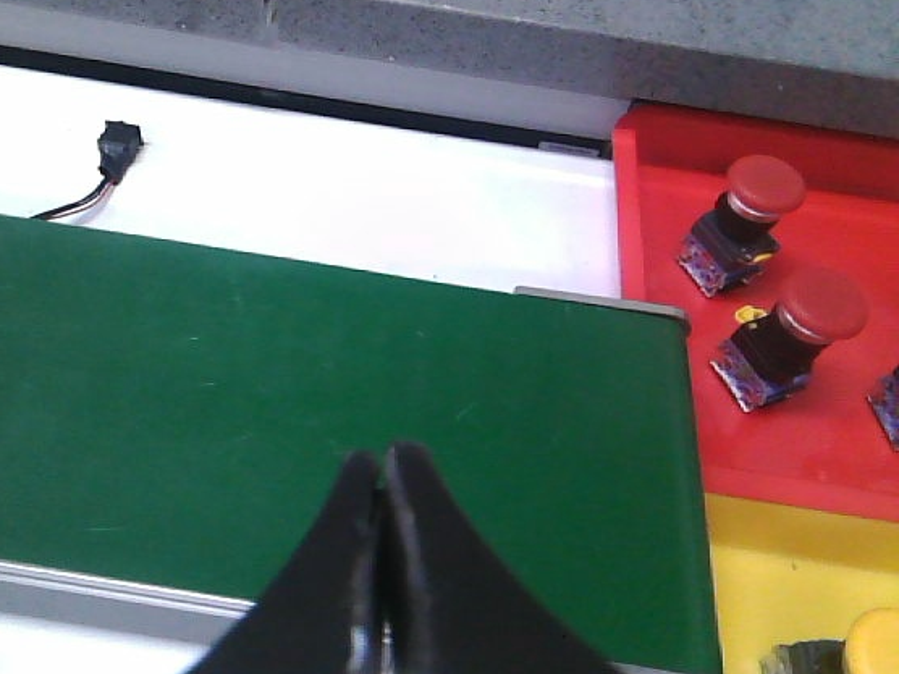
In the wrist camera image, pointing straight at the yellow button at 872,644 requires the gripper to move down.
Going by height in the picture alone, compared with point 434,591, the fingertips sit higher.
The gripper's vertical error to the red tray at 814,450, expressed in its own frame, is 13.8 cm down.
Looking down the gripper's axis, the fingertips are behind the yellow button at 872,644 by 11.2 cm.
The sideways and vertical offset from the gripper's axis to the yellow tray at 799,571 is 18.3 cm to the right and 17.0 cm down.
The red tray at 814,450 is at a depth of 39.2 cm.
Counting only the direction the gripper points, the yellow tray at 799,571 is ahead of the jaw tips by 19.4 cm.
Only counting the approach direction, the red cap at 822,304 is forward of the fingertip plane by 23.1 cm.
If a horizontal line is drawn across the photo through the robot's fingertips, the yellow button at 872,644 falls below it.
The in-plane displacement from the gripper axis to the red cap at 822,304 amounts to 19.0 cm to the right and 5.7 cm down.
